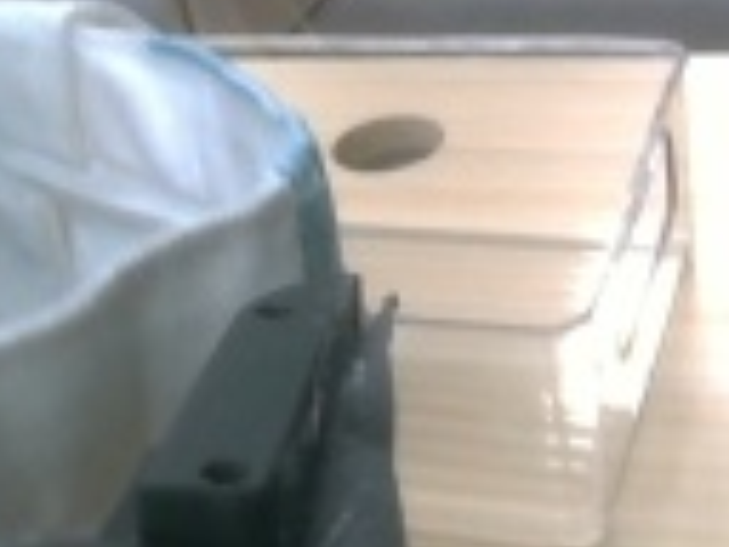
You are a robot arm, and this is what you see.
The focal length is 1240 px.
How far away from the viewer does the spot at (236, 435) sit?
~8 centimeters.
which one is more distant the spot at (657, 179) or the spot at (714, 202)
The spot at (714, 202).
what is distance of the spot at (486, 293) to the camera
~45 centimeters.
Identify whichever of the spot at (509, 430) and the spot at (344, 185) lies farther from the camera.
The spot at (344, 185).
How far does the camera sit from the spot at (509, 8)?
~218 centimeters.
Distance from the spot at (344, 185) to the spot at (657, 179)?
~18 centimeters.
